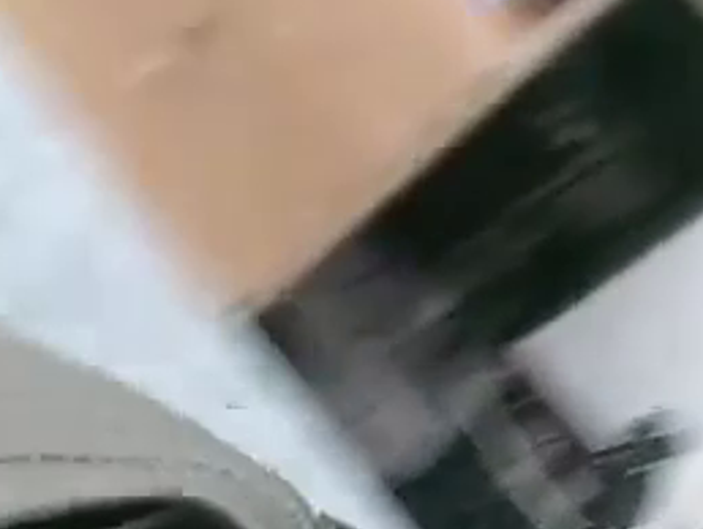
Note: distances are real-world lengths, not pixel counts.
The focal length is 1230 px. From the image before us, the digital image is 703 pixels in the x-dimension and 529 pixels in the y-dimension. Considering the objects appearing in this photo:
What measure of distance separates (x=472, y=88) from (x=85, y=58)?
0.431m

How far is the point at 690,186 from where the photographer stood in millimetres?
1678

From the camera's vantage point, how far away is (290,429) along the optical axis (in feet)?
1.840

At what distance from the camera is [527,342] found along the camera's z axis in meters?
1.882

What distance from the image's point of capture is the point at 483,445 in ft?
5.682

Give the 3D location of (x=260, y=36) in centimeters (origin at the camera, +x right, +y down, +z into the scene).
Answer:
(-9.4, -23.3, 129.7)

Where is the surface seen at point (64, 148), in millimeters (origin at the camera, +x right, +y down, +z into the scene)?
(-131, -53, 576)

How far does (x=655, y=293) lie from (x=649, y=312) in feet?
0.095

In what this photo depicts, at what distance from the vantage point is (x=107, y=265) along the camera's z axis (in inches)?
21.66

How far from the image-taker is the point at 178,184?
1.401 metres

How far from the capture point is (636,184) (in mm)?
1699

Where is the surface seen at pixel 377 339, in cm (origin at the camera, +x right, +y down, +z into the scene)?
(3.6, 10.5, 172.9)

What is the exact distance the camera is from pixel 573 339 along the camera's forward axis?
73.01 inches

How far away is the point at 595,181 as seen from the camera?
1.713 metres
